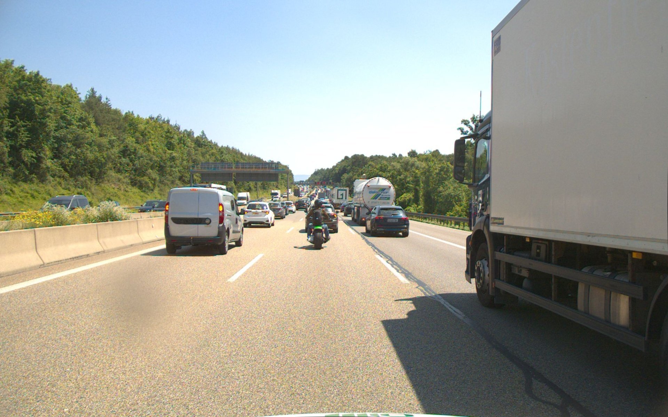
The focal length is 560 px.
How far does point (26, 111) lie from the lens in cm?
6639

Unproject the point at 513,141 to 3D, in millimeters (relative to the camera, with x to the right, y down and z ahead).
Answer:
(2244, -780, 7271)

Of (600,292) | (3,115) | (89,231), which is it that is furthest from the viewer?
(3,115)

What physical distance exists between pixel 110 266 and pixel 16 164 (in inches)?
2583

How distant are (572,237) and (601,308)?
69 cm

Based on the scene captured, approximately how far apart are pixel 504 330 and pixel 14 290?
26.4 feet

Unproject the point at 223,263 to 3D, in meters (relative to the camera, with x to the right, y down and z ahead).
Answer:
(-2.90, 1.40, 14.07)

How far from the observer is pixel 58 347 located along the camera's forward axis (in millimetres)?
5923

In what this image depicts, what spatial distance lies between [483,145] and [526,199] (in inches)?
110

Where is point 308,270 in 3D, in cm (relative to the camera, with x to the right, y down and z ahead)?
(-72, 144, 1289)

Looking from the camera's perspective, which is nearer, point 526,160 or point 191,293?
point 526,160

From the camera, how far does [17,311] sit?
7.92 m

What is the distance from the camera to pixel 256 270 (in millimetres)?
12696

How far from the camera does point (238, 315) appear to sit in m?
7.63

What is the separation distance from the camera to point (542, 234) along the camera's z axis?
6.17m

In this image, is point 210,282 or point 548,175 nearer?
point 548,175

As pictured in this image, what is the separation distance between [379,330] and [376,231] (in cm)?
2080

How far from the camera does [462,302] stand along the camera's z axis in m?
8.89

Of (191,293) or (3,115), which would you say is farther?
(3,115)

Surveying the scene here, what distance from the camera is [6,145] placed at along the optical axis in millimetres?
63027

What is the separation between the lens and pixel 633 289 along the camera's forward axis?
446 cm

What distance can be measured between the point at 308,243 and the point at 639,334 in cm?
1776

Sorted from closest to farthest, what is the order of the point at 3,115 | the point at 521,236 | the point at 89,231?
the point at 521,236 < the point at 89,231 < the point at 3,115
